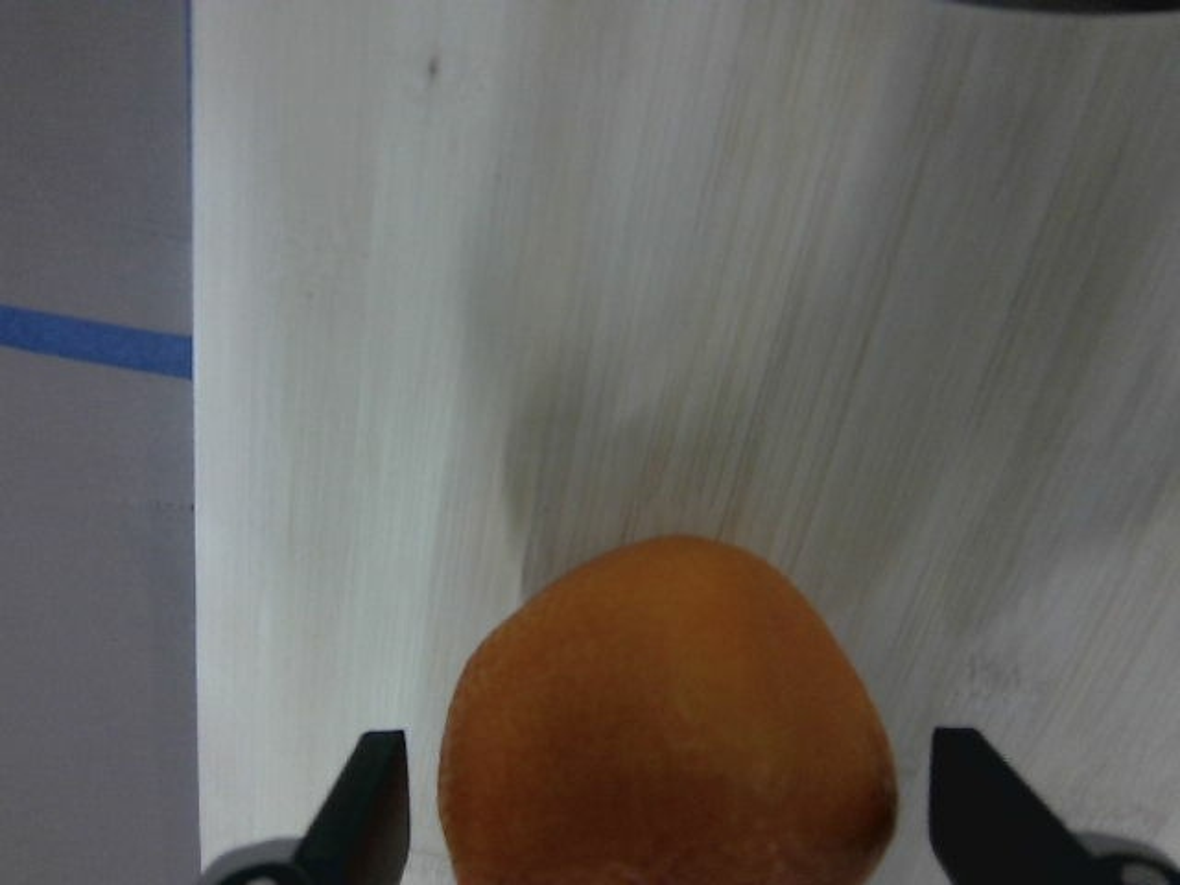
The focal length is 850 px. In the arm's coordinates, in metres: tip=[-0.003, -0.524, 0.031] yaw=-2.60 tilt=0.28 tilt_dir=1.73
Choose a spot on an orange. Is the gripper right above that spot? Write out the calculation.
Orange: at (666, 723)
Where the gripper would land: (666, 658)
Offset right in the image ~ 0.001 m
Offset up in the image ~ 0.031 m, ignoring height (the point only appears below the landing spot because of the viewpoint)
Image right, in the arm's axes = (cos(yaw), sin(yaw)) = (cos(-2.60), sin(-2.60)) = (-0.857, -0.516)
Image up, in the arm's axes = (-sin(yaw), cos(yaw)) = (0.516, -0.857)
Move = offset right * image right + offset up * image up = 0.001 * (-0.857, -0.516) + 0.031 * (0.516, -0.857) = (0.015, -0.027) m
Target = tip + move = (-0.003, -0.524) + (0.015, -0.027) = (0.012, -0.551) m
Distance to move = sqrt(0.015**2 + (-0.027)**2) = 0.031 m
Lined up (within 0.02 m)? 0.031 >= 0.02, so no
